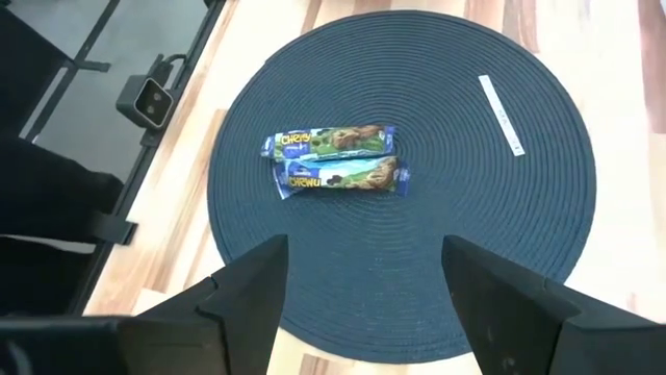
Prompt: Pixel (399,56) is how far from the camera? A rough figure will do.
Response: Maybe 0.39 m.

Prompt: Work out how far pixel (385,331) is from the camera's viewpoint. A rough figure will do.
Response: Roughly 0.28 m.

Prompt: Find the depth of pixel (343,310). A rough figure will do.
Response: Pixel (343,310) sits about 0.29 m away.

Prompt: How far does the camera sit from pixel (434,347)? A rough figure will do.
Response: 0.27 m from the camera.

Prompt: Which is further off, pixel (296,19) or pixel (493,129)?
Response: Pixel (296,19).

Prompt: Please report the distance between the lens and pixel (226,185). A rough figure will do.
Response: Estimated at 0.36 m.

Prompt: If I drew a straight line from pixel (343,310) to pixel (493,129), how long would it be? A rough figure will do.
Response: Somewhere around 0.23 m.

